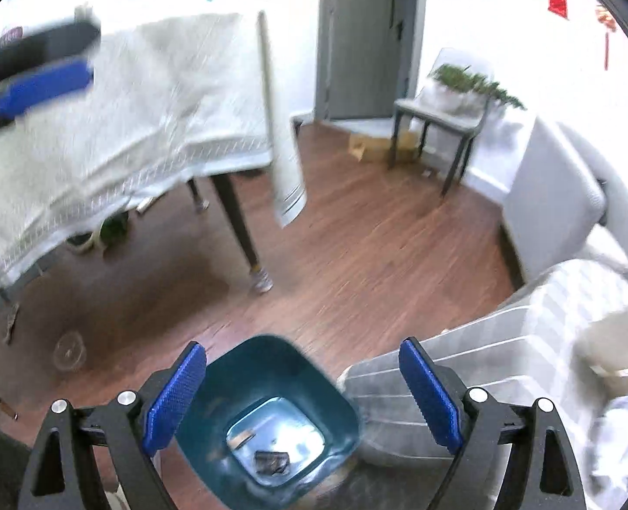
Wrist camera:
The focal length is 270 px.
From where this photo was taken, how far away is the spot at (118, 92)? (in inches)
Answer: 9.1 inches.
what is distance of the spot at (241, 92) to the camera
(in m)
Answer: 0.348 meters.
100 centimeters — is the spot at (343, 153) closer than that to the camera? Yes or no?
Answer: No.
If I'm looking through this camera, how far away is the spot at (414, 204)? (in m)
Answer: 1.200 meters.
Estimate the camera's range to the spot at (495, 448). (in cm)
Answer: 4.4 centimeters.
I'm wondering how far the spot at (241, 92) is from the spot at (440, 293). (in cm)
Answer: 80.4 centimeters.
